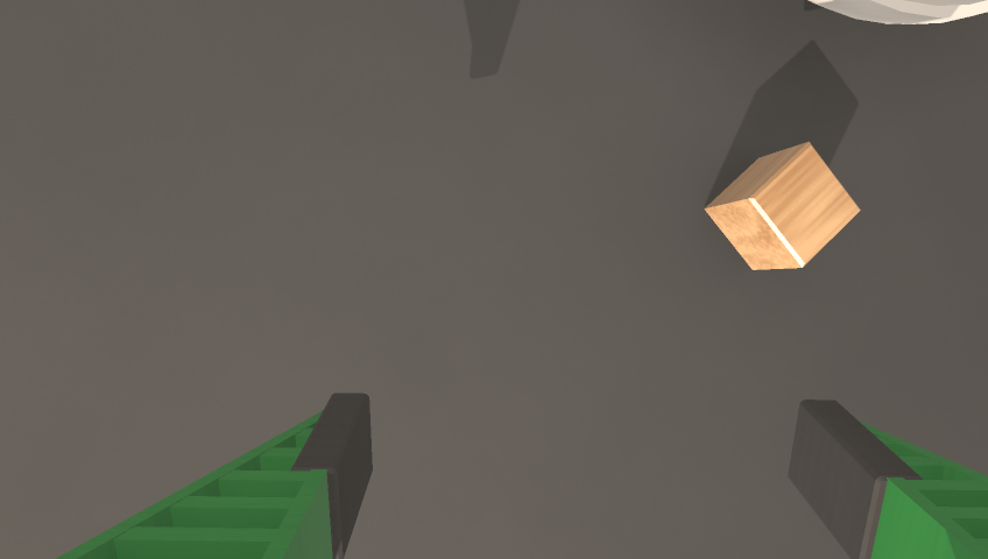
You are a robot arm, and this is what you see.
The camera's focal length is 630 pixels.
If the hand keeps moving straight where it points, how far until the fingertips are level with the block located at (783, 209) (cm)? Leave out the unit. 6.9
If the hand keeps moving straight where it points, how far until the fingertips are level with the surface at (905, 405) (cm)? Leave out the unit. 8.7
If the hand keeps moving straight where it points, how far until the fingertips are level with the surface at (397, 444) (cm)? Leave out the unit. 5.4
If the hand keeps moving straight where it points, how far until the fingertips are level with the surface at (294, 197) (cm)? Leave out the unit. 6.9
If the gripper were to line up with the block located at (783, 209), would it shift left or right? right
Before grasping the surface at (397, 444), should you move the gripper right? no
